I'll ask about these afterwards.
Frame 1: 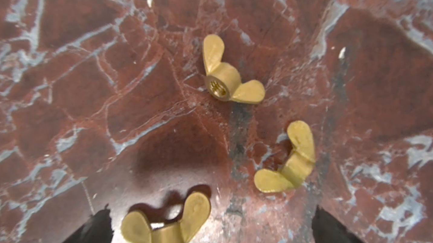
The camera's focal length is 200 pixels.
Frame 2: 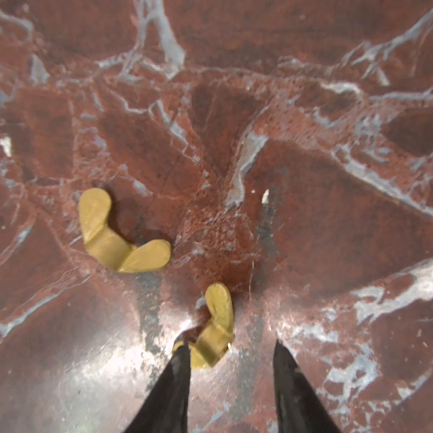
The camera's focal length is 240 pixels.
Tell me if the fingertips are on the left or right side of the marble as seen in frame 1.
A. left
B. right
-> B
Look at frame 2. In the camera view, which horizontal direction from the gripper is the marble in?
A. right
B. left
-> A
